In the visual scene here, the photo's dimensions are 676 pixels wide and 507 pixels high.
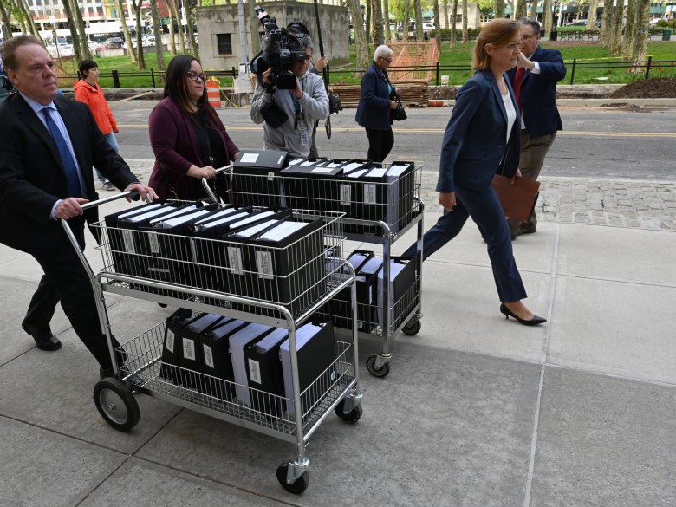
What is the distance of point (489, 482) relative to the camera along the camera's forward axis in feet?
8.97

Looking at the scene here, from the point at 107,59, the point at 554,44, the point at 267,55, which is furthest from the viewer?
the point at 107,59

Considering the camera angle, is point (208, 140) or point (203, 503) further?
point (208, 140)

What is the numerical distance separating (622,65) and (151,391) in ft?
66.1

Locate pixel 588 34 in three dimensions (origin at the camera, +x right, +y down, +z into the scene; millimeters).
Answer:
(22015, -19323, 50183)

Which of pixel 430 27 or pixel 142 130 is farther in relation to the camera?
pixel 430 27

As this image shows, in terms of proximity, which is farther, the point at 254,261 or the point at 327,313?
the point at 327,313

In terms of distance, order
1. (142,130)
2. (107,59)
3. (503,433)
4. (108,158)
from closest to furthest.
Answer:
(503,433) → (108,158) → (142,130) → (107,59)

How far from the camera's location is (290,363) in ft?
8.98

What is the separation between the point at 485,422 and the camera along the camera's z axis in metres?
3.18

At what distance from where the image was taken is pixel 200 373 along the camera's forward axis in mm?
3013

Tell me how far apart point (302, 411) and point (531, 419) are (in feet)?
4.30

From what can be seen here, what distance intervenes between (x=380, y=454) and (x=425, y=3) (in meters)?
62.7

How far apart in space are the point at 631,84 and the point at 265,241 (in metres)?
18.2

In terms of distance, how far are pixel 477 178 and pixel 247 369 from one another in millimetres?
2155

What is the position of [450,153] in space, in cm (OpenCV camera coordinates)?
(78, -69, 394)

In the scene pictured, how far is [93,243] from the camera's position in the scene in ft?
21.0

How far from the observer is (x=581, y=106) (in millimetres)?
16750

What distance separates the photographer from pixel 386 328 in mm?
3641

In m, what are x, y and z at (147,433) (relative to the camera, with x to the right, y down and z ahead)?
(-1.08, 1.03, 3.19)

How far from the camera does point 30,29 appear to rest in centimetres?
4879

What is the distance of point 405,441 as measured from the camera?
120 inches

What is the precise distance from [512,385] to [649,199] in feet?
16.3
